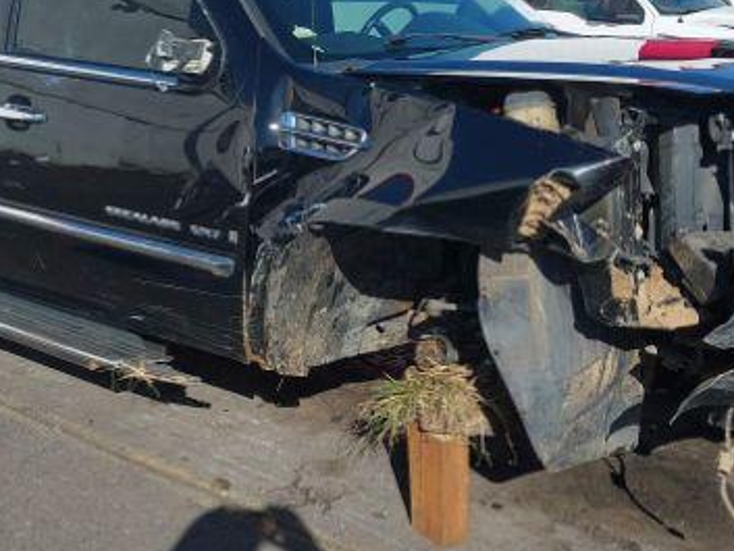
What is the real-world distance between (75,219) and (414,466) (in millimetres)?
1405

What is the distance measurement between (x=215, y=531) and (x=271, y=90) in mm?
1328

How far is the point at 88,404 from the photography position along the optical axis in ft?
14.4

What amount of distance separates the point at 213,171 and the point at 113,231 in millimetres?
501

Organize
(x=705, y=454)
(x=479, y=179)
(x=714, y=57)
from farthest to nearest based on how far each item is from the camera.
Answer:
(x=705, y=454)
(x=714, y=57)
(x=479, y=179)

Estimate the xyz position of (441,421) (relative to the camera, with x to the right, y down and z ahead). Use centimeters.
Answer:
(21, 41, 328)

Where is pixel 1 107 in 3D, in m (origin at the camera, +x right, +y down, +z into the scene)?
(-1.28, -0.59, 3.90)

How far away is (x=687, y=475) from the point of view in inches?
156

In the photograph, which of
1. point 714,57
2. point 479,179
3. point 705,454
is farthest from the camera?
point 705,454

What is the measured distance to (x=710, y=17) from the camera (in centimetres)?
983

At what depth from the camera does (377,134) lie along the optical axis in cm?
318

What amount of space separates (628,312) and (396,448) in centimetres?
125

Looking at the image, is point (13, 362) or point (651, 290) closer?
point (651, 290)

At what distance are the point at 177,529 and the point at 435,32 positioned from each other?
75.2 inches

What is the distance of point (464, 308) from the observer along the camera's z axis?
3507mm

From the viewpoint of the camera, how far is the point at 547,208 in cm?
276

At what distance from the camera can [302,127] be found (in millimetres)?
3284

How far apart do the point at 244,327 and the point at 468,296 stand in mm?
696

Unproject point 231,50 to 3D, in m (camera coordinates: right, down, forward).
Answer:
(-0.41, -0.68, 3.40)

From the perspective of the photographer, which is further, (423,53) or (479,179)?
(423,53)

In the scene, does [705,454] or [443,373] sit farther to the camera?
[705,454]

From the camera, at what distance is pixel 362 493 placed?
12.3 ft

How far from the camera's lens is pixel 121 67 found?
365cm
